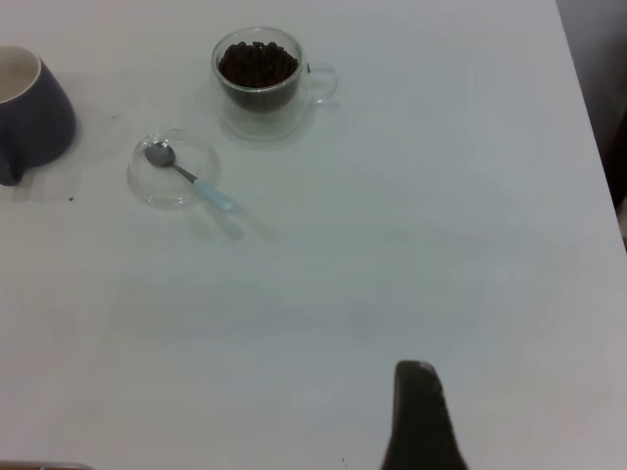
Depth reading at pixel (99, 210), in centimeters?

57.4

Depth reading at pixel (473, 217), in centimeters?

56.1

how far away is pixel (203, 309) from the camera in this shot
(Unit: centimeters)

51.7

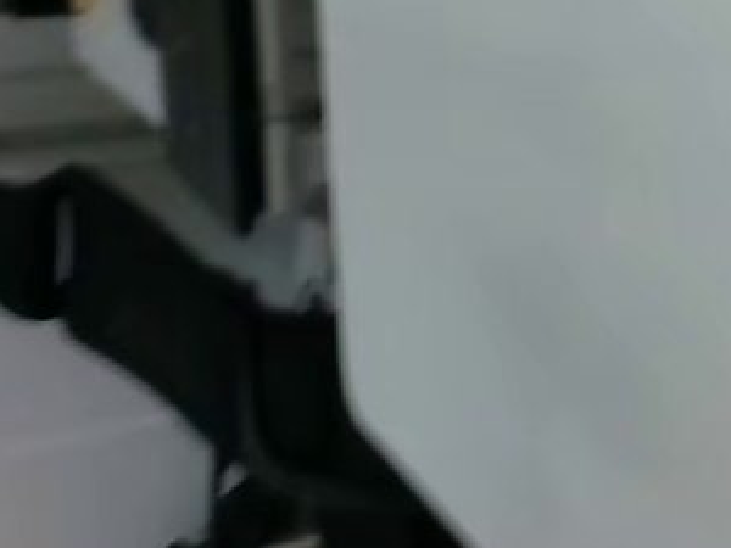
Depth reading at pixel (237, 237), in centimeters?

128.6

Depth reading at pixel (62, 405), in centimeters?

288.3

how far away is pixel (598, 434) from the camera in this shot
(Unit: centimeters)

51.1

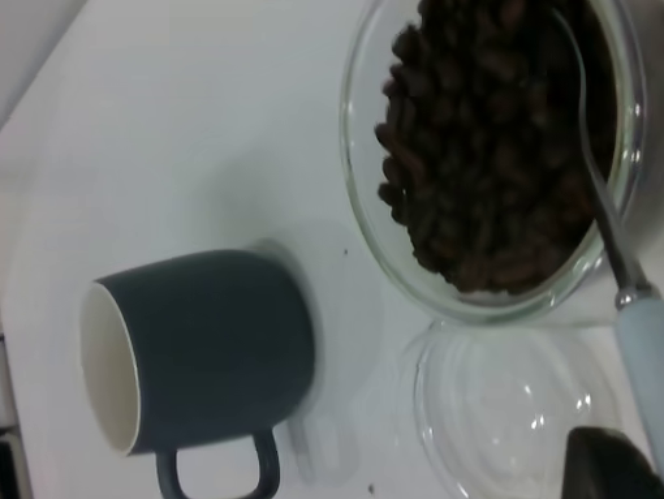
Depth reading at pixel (432, 411), in centimeters?

30.1

Depth reading at pixel (246, 258), in centimeters?

37.2

how far away is pixel (438, 484) from the camera in this shot
(Unit: centimeters)

30.5

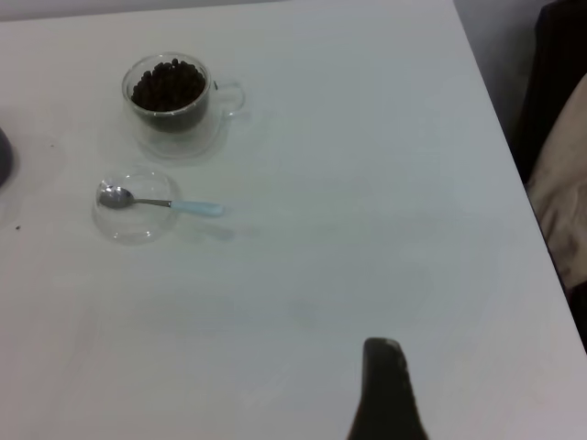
Depth reading at pixel (153, 94), in centimeters?

58.4

Depth reading at pixel (73, 172), in centimeters?

60.4

how far away is pixel (247, 401) from the camera in this shot
(Unit: centimeters)

46.7

